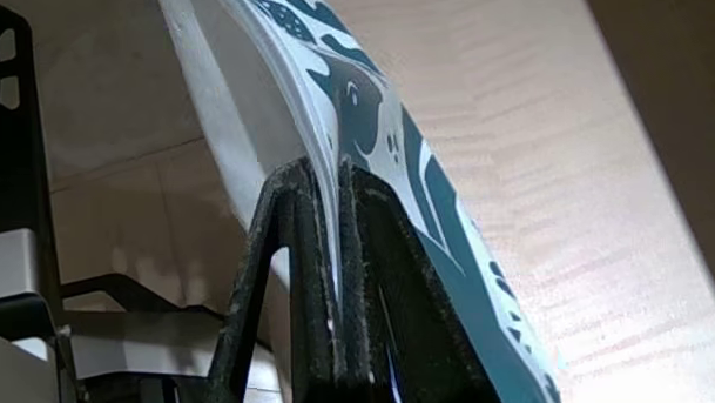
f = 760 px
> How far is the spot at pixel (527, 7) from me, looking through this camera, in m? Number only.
0.437
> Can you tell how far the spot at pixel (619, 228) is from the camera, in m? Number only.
0.383
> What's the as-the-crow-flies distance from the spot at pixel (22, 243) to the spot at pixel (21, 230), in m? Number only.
0.011
